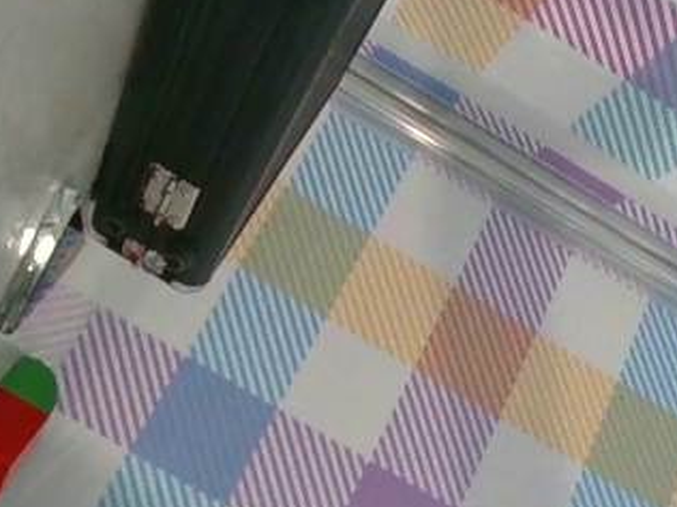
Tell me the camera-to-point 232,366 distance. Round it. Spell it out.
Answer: seventy centimetres
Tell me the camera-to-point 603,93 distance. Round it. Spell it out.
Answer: sixty-six centimetres
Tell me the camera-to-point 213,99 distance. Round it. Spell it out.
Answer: thirty-two centimetres
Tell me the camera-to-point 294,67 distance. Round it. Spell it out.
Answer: twenty-nine centimetres
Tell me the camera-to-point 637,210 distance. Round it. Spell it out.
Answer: seventy-eight centimetres
